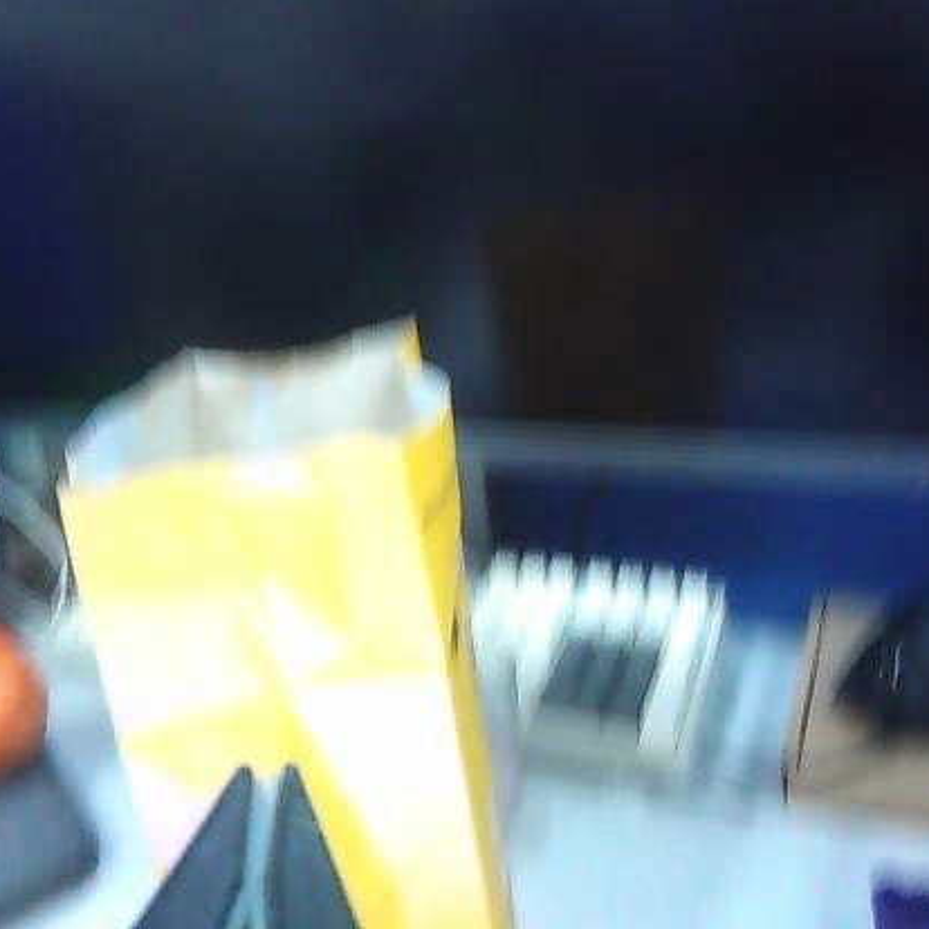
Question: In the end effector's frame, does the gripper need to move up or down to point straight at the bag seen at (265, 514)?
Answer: down

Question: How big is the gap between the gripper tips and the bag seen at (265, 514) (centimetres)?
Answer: about 17.9 cm

